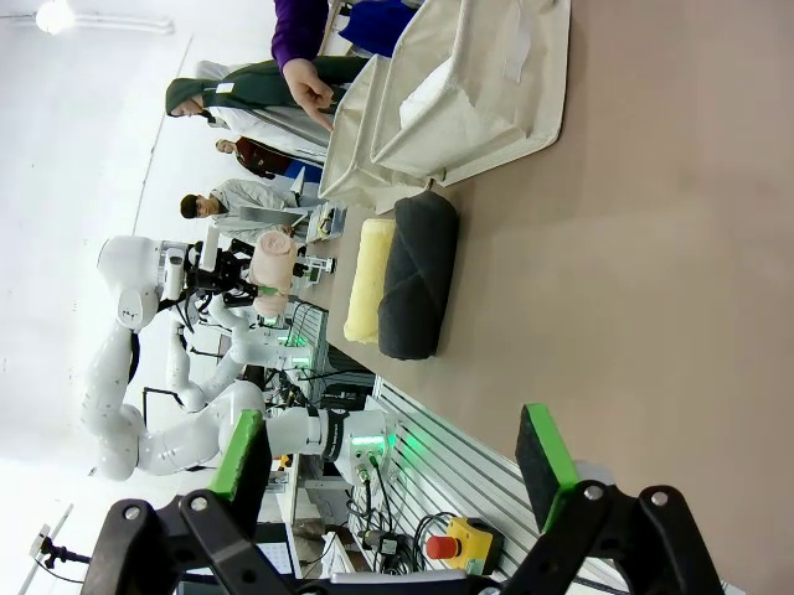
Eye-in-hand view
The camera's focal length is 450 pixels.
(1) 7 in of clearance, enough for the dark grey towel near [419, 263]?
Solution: Yes.
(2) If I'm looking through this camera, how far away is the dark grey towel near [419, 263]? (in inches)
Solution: Around 22.1 in.
